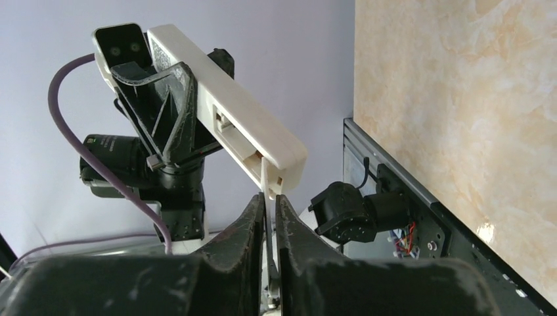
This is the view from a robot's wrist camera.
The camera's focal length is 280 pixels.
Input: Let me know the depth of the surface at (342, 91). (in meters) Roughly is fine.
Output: That's 0.68 metres.
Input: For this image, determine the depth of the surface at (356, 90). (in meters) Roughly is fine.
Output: Depth: 0.61 metres.
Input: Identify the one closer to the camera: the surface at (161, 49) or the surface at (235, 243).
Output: The closer one is the surface at (235, 243).
